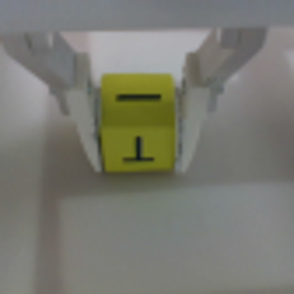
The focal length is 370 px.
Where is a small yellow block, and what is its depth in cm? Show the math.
Pixel: (141, 131)
Opposite edges: (103, 122), (173, 122)
Span in the image = 173 - 103 = 70 px
Actual span ~ 3.1 cm
Distance = focal length * actual span / span in the image = 370 * 3.1 / 70 = 16.4 cm
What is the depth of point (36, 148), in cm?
17.5
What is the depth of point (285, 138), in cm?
19.3
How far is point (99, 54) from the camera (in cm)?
22.6
